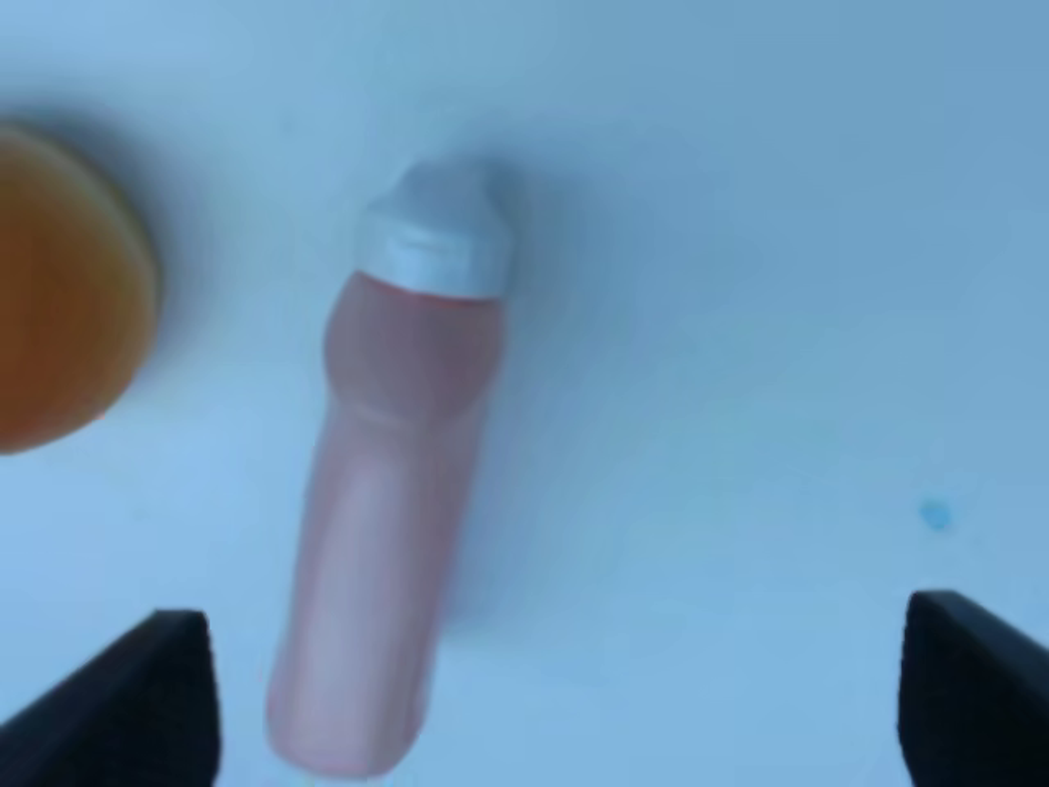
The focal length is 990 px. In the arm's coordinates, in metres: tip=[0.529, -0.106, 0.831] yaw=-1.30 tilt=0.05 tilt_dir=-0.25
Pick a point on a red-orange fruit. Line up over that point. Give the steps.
Red-orange fruit: pixel (58, 295)
Spot straight below the gripper: (532, 394)
Offset right in the picture ≈ -0.079 m
Offset up in the picture ≈ 0.031 m
Picture right, in the arm's axes = (cos(yaw), sin(yaw)) = (cos(-1.30), sin(-1.30)) = (0.267, -0.964)
Picture up, in the arm's axes = (-sin(yaw), cos(yaw)) = (0.964, 0.267)
Move = offset right · picture right + offset up · picture up = -0.079 · (0.267, -0.964) + 0.031 · (0.964, 0.267) = (0.009, 0.084) m
Target = tip + move = (0.529, -0.106) + (0.009, 0.084) = (0.538, -0.022) m
Length of the move = √(0.009² + 0.084²) = 0.084 m
Already lined up (within 0.02 m)? 0.084 ≥ 0.02, so no
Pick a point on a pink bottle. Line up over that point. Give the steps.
Pink bottle: pixel (402, 525)
Spot straight below the gripper: (532, 394)
Offset right in the picture ≈ -0.024 m
Offset up in the picture ≈ -0.009 m
Picture right, in the arm's axes = (cos(yaw), sin(yaw)) = (cos(-1.30), sin(-1.30)) = (0.267, -0.964)
Picture up, in the arm's axes = (-sin(yaw), cos(yaw)) = (0.964, 0.267)
Move = offset right · picture right + offset up · picture up = -0.024 · (0.267, -0.964) + (-0.009) · (0.964, 0.267) = (-0.015, 0.021) m
Target = tip + move = (0.529, -0.106) + (-0.015, 0.021) = (0.514, -0.085) m
Length of the move = √((-0.015)² + 0.021²) = 0.026 m
Already lined up (within 0.02 m)? 0.026 ≥ 0.02, so no
